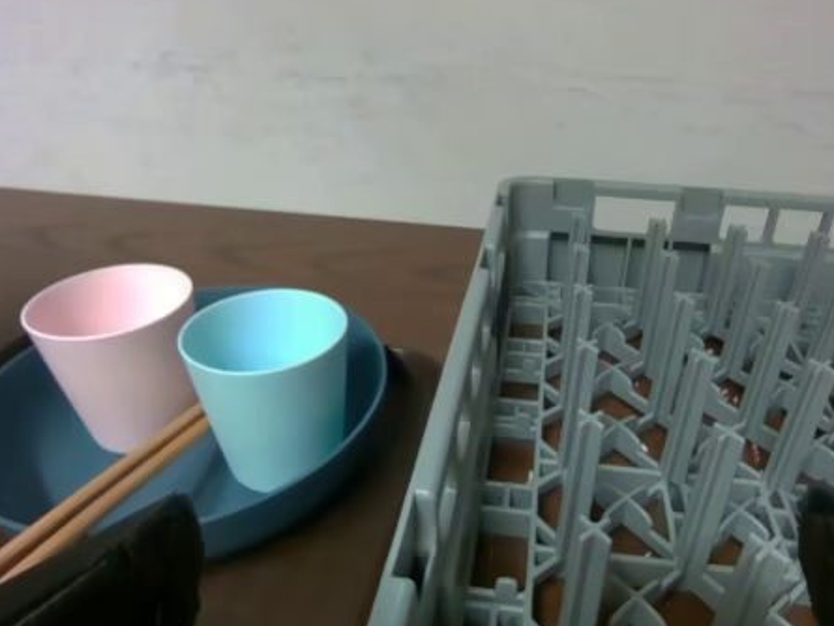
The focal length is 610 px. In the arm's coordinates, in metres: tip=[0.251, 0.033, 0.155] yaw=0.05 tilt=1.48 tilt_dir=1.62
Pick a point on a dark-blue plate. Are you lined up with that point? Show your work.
Dark-blue plate: pixel (25, 454)
Going straight down, the gripper lands: below the picture
Offset right in the picture ≈ -0.233 m
Offset up in the picture ≈ 0.164 m
Picture right, in the arm's axes = (cos(yaw), sin(yaw)) = (cos(0.05), sin(0.05)) = (0.999, 0.050)
Picture up, in the arm's axes = (-sin(yaw), cos(yaw)) = (-0.050, 0.999)
Move = offset right × picture right + offset up × picture up = -0.233 × (0.999, 0.050) + 0.164 × (-0.050, 0.999) = (-0.241, 0.152) m
Goal = tip + move = (0.251, 0.033) + (-0.241, 0.152) = (0.010, 0.185) m
Length of the move = √((-0.241)² + 0.152²) = 0.285 m
Lined up (within 0.02 m)? 0.285 ≥ 0.02, so no
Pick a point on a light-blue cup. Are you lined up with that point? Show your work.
Light-blue cup: pixel (261, 343)
Going straight down, the gripper lands: below the picture
Offset right in the picture ≈ -0.117 m
Offset up in the picture ≈ 0.201 m
Picture right, in the arm's axes = (cos(yaw), sin(yaw)) = (cos(0.05), sin(0.05)) = (0.999, 0.050)
Picture up, in the arm's axes = (-sin(yaw), cos(yaw)) = (-0.050, 0.999)
Move = offset right × picture right + offset up × picture up = -0.117 × (0.999, 0.050) + 0.201 × (-0.050, 0.999) = (-0.127, 0.195) m
Goal = tip + move = (0.251, 0.033) + (-0.127, 0.195) = (0.124, 0.228) m
Length of the move = √((-0.127)² + 0.195²) = 0.233 m
Lined up (within 0.02 m)? 0.233 ≥ 0.02, so no
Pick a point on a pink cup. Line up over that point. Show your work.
Pink cup: pixel (124, 355)
Going straight down, the gripper lands: below the picture
Offset right in the picture ≈ -0.172 m
Offset up in the picture ≈ 0.173 m
Picture right, in the arm's axes = (cos(yaw), sin(yaw)) = (cos(0.05), sin(0.05)) = (0.999, 0.050)
Picture up, in the arm's axes = (-sin(yaw), cos(yaw)) = (-0.050, 0.999)
Move = offset right × picture right + offset up × picture up = -0.172 × (0.999, 0.050) + 0.173 × (-0.050, 0.999) = (-0.180, 0.164) m
Goal = tip + move = (0.251, 0.033) + (-0.180, 0.164) = (0.071, 0.197) m
Length of the move = √((-0.180)² + 0.164²) = 0.244 m
Lined up before moving (within 0.02 m)? 0.244 ≥ 0.02, so no
